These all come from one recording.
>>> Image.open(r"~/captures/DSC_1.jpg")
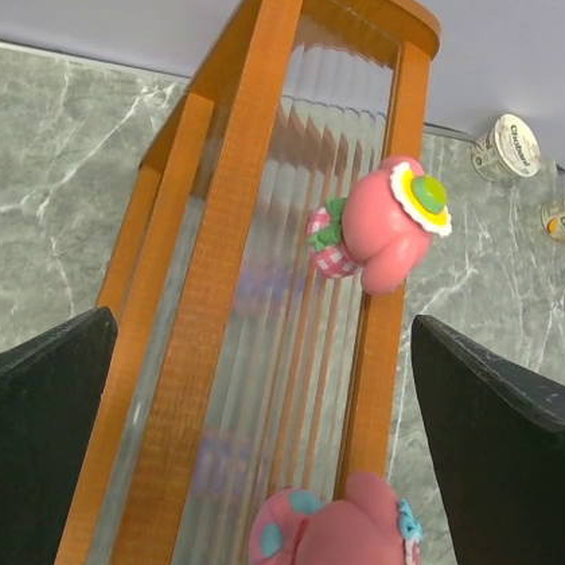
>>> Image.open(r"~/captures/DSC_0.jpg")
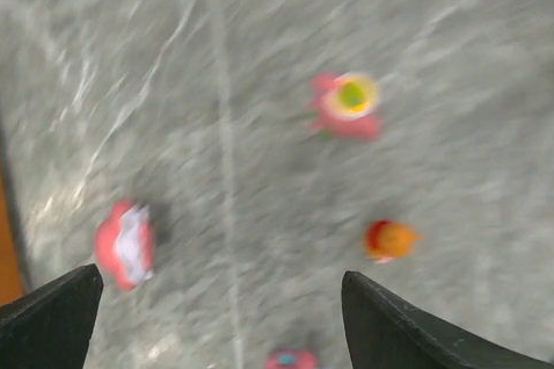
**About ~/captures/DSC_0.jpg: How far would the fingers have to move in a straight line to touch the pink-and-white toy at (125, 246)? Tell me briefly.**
That's about 5.7 in.

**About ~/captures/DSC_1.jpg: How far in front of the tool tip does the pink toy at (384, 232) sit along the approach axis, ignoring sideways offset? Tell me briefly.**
2.3 in.

